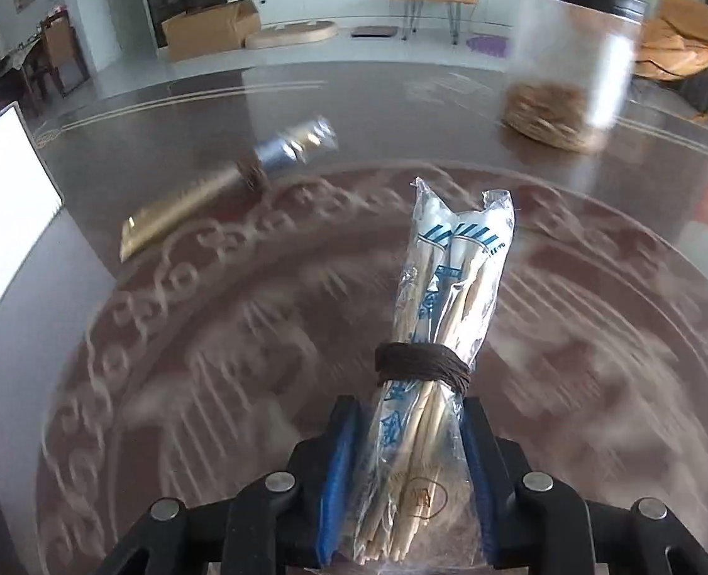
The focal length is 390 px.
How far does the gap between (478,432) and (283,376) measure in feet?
0.255

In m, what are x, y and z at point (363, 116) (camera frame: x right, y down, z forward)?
(0.004, -0.124, 0.262)

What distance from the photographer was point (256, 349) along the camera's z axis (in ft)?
0.488

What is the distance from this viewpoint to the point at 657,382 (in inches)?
4.61

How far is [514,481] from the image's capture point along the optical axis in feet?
0.227

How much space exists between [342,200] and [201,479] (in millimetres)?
146

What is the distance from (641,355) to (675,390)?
2.2 centimetres

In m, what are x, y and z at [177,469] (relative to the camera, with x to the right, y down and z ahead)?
(-0.067, 0.064, 0.120)

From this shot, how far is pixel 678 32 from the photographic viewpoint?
3.389ft

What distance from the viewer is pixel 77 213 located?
0.785 ft

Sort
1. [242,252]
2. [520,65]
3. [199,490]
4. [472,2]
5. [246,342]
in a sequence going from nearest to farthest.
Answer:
[199,490]
[246,342]
[242,252]
[520,65]
[472,2]

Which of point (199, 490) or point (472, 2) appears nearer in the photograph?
point (199, 490)

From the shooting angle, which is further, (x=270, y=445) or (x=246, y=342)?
(x=246, y=342)

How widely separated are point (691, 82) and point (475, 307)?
2.486 metres

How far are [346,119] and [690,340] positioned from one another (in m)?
0.253

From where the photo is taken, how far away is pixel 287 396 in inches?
5.30

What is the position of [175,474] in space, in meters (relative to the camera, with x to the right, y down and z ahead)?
(-0.067, 0.065, 0.119)

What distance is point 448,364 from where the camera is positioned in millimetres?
100

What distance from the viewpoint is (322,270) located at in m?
0.170

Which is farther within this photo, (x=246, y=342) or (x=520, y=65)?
(x=520, y=65)

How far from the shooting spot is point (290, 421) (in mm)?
128

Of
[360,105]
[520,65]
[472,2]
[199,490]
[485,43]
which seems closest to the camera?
[199,490]

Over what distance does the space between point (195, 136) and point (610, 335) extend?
0.309m
